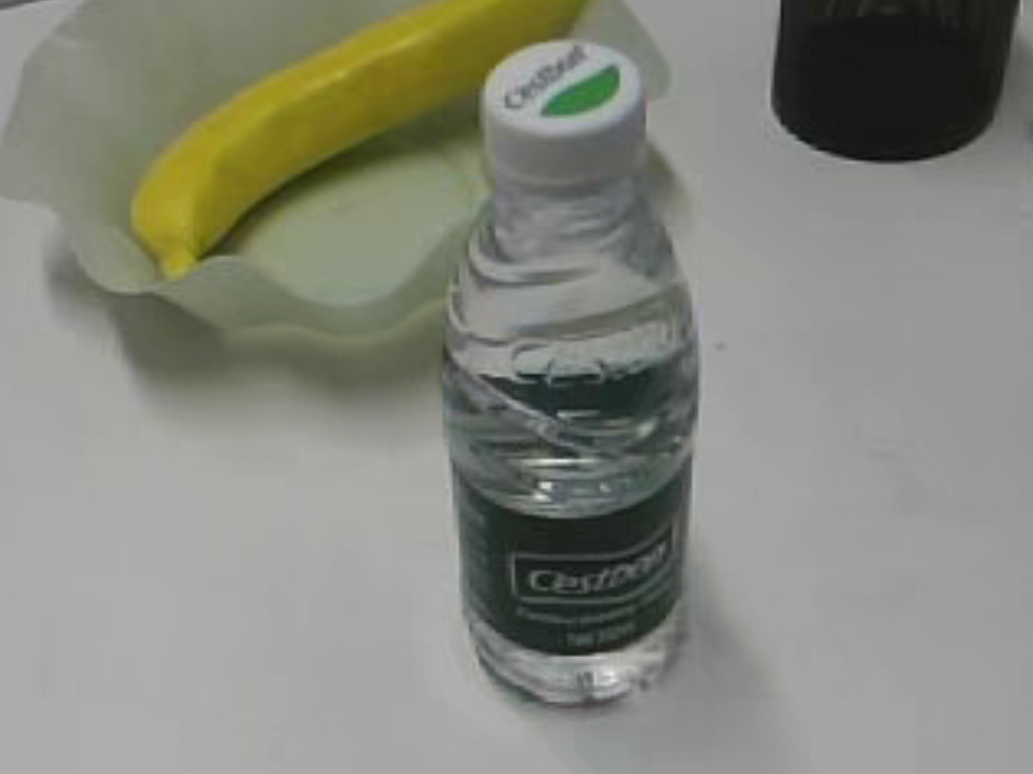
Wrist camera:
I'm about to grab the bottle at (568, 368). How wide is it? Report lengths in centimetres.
5.4 centimetres
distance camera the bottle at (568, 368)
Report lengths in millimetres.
331 millimetres
